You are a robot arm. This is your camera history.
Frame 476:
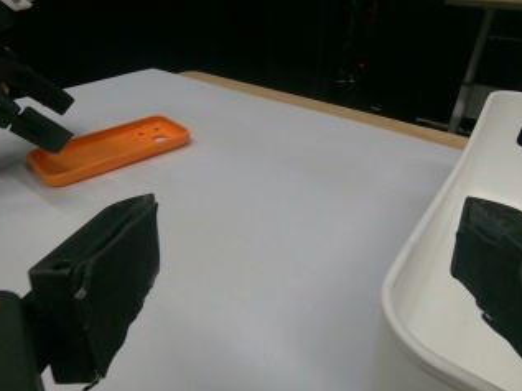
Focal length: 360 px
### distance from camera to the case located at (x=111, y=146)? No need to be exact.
The depth is 39 cm.

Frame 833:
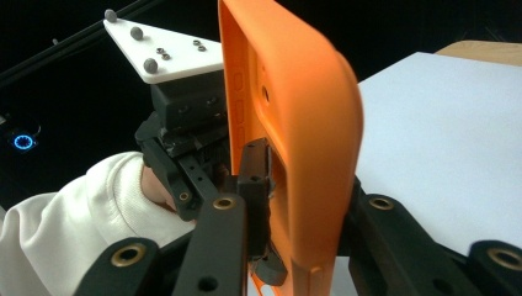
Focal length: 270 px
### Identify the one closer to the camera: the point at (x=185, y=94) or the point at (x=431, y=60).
The point at (x=185, y=94).

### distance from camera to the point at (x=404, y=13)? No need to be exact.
It's about 118 cm away.

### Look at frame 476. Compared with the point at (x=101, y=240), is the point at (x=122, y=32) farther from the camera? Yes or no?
yes

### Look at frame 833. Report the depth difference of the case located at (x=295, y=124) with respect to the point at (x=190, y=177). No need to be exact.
Depth difference is -12 cm.

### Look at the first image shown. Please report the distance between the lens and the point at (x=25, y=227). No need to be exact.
Depth: 28 cm.

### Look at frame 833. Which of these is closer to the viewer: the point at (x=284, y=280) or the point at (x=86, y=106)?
The closer one is the point at (x=284, y=280).

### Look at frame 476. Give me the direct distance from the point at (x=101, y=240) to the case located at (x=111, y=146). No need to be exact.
35 cm or so.

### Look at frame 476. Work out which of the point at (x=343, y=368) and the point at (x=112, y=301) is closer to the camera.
It looks like the point at (x=112, y=301) is nearer.

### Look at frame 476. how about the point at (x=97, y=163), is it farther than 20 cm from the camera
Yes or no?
yes

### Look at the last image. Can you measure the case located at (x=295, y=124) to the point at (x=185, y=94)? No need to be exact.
Around 12 cm.

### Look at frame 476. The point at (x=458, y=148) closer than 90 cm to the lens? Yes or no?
yes

